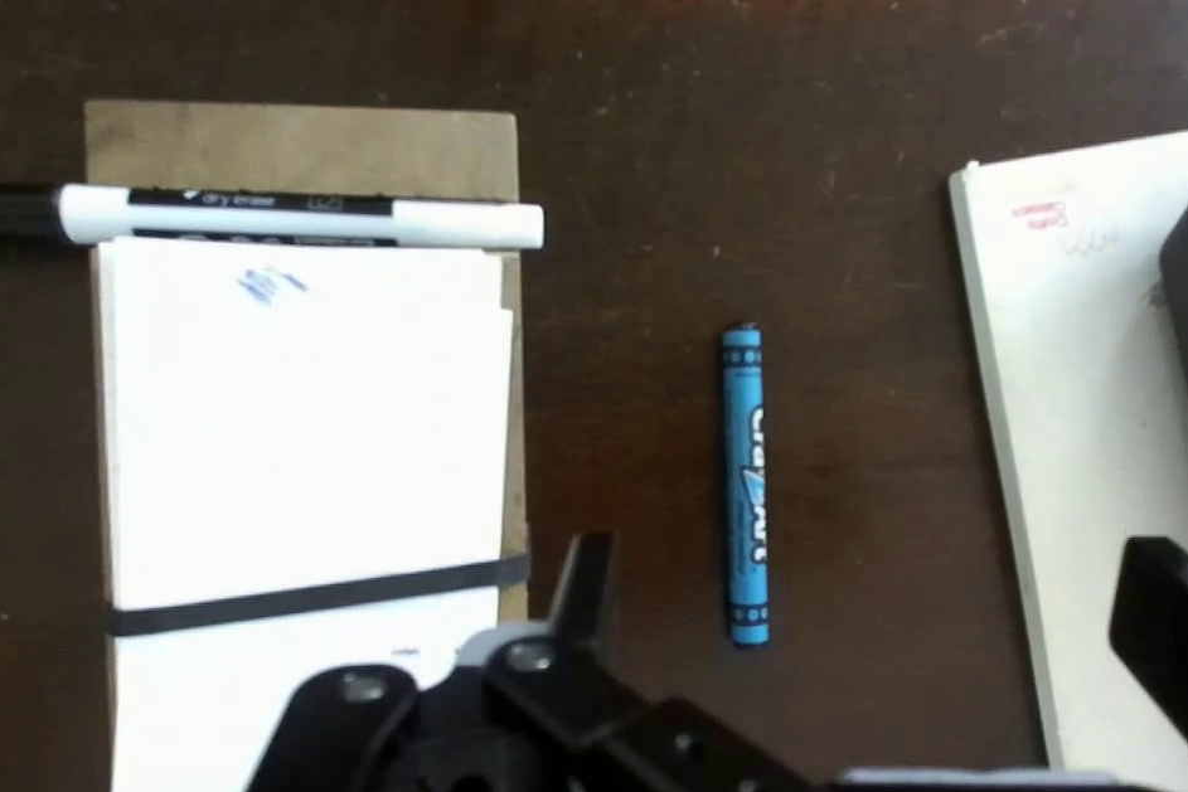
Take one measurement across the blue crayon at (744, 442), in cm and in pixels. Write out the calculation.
True span ≈ 7.5 cm
Edges: (743, 324), (748, 646)
Span in pixels = sqrt((748 - 743)^2 + (646 - 324)^2) = 322 px
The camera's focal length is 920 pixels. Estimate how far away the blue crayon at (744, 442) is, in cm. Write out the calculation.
Depth = focal length * true span / span in pixels = 920 * 7.5 / 322 = 21.4 cm
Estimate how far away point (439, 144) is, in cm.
18.6
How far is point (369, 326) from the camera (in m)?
0.18
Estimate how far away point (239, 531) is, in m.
0.18
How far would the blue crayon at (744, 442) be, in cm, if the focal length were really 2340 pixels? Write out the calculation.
Depth = focal length * true span / span in pixels = 2340 * 7.5 / 322 = 54.5 cm
